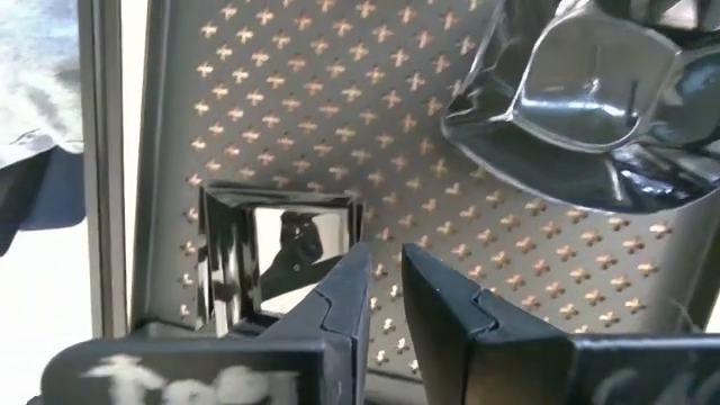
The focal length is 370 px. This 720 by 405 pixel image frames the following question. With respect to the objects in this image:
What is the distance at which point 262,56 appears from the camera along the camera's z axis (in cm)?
15.0

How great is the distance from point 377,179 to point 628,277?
0.353 feet

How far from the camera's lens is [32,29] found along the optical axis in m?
0.248

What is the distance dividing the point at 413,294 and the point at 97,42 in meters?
0.171

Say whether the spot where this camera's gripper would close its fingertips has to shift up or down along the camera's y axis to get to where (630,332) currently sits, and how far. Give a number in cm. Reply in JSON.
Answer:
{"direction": "down", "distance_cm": 3.5}

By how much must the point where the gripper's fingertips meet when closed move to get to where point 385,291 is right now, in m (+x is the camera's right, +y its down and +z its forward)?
(0.001, 0.020, 0.050)

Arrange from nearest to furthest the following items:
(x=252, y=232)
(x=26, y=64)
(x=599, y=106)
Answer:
(x=599, y=106) < (x=252, y=232) < (x=26, y=64)

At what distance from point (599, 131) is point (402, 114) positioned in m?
0.071

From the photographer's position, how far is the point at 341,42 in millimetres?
145

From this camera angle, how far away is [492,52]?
0.439ft

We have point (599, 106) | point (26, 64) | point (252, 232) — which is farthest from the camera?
point (26, 64)

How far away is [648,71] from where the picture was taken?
12.4cm

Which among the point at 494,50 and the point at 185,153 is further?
the point at 185,153

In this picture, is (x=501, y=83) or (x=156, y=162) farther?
(x=156, y=162)

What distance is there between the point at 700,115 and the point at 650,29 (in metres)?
0.033

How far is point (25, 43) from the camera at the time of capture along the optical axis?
249 mm

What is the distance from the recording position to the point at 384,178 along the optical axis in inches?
5.95

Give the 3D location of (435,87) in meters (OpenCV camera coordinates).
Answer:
(0.030, -0.045, 0.143)

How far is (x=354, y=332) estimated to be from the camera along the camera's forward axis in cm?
6.0

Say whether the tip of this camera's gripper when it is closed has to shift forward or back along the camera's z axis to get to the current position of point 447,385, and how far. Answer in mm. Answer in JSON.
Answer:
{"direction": "back", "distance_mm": 36}

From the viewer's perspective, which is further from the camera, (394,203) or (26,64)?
(26,64)

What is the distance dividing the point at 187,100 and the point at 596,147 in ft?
0.534

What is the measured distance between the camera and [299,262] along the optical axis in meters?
0.155

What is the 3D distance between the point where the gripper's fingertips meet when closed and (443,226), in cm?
4.9

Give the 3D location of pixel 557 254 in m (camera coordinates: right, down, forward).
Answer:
(0.080, 0.021, 0.147)

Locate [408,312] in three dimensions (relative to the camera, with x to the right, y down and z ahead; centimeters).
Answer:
(1.4, 3.0, 9.9)

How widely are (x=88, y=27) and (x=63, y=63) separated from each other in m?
0.138
